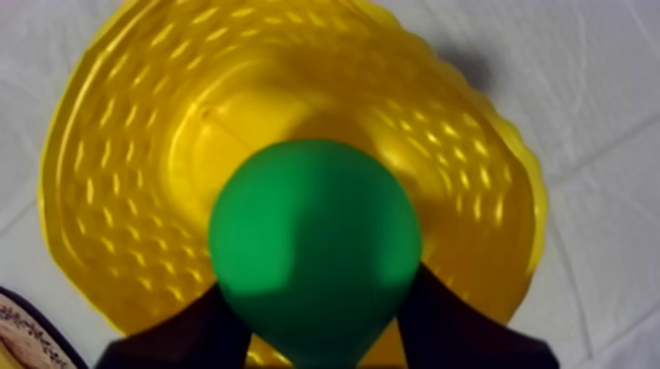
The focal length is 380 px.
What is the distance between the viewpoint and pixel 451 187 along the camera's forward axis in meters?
0.202

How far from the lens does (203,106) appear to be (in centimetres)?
23.7

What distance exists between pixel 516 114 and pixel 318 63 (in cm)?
13.3

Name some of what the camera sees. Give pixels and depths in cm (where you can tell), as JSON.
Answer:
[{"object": "pear", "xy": [314, 245]}, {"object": "yellow basket", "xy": [129, 147], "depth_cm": 20.0}]

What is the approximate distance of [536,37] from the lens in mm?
229

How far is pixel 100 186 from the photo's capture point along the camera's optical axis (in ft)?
0.590

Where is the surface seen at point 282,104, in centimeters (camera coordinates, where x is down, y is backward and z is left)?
(-5.2, -23.7, 3.7)

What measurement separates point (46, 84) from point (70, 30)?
50mm

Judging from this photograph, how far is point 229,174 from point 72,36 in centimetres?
19.3

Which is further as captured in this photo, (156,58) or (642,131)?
(642,131)

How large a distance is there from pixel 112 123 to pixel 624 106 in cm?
34.4

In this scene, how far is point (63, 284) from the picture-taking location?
0.846ft

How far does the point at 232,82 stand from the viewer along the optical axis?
23.6 cm

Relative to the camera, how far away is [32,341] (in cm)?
25.8

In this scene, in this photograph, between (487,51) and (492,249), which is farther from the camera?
(487,51)

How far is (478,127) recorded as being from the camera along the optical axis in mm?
150

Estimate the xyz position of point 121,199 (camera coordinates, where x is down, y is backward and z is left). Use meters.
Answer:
(0.008, -0.196, 0.128)

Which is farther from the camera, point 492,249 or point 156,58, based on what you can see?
point 156,58
